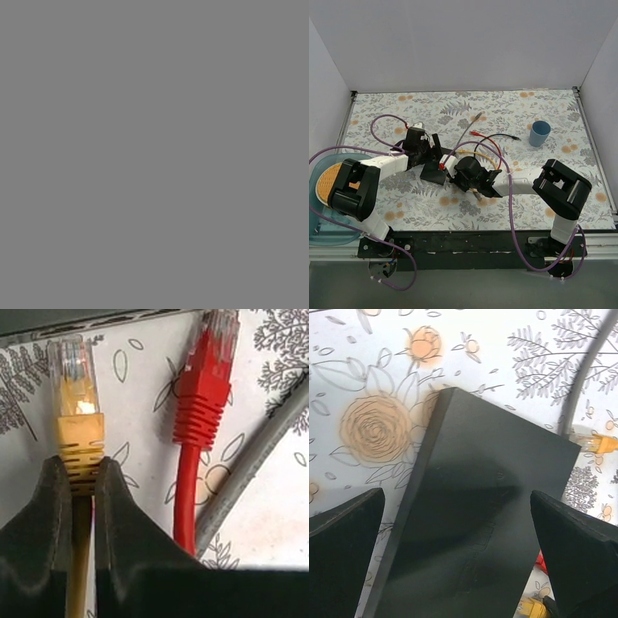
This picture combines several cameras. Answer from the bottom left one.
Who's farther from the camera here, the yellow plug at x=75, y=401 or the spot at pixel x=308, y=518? That's the spot at pixel x=308, y=518.
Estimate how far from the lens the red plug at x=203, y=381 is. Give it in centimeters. 15.2 centimeters or so.
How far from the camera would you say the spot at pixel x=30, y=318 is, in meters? The depth is 0.130 meters.
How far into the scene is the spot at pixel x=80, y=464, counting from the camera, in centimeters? The spot at pixel x=80, y=464 sits about 13.9 centimeters away.
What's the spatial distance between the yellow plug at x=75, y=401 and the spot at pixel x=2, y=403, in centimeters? Best guess: 2.8 centimeters.
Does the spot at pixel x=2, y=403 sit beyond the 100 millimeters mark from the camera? Yes.
